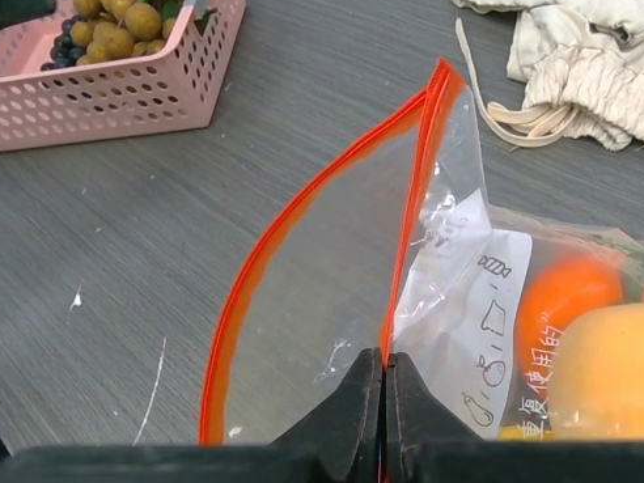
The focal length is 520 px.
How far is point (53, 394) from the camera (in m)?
0.37
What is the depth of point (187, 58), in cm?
43.2
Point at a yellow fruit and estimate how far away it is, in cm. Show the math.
Location: (143, 20)
Edge pixels: (131, 33), (155, 10)
Span in pixels = sqrt((155 - 131)^2 + (33 - 10)^2) = 33 px
Real span ≈ 2.7 cm
Depth = focal length * real span / span in pixels = 520 * 2.7 / 33 = 42.5 cm
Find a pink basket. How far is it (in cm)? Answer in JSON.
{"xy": [164, 92], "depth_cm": 43.4}
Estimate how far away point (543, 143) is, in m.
0.38
